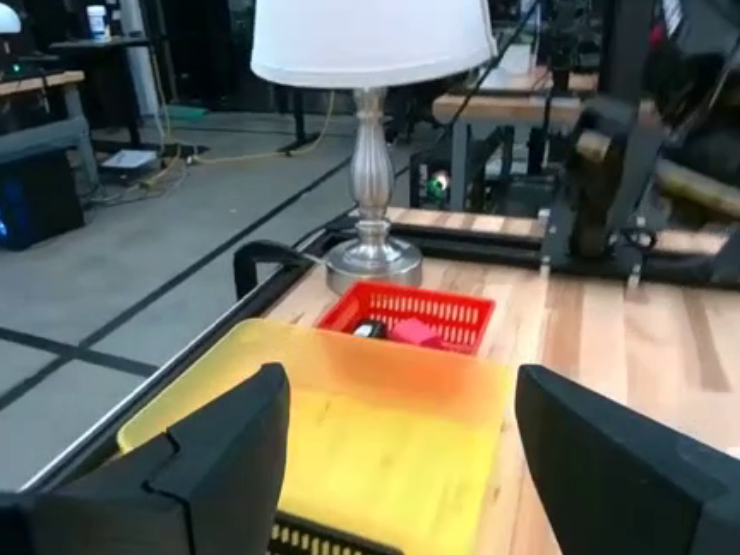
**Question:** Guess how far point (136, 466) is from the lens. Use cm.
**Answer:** 6.5 centimeters

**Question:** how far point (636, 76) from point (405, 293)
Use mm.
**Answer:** 342 millimeters

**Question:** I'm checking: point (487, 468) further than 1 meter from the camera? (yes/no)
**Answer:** no

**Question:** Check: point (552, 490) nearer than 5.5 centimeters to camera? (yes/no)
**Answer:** no

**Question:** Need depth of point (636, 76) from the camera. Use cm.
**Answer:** 60.6 centimeters

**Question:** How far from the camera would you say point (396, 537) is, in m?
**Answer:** 0.381 meters

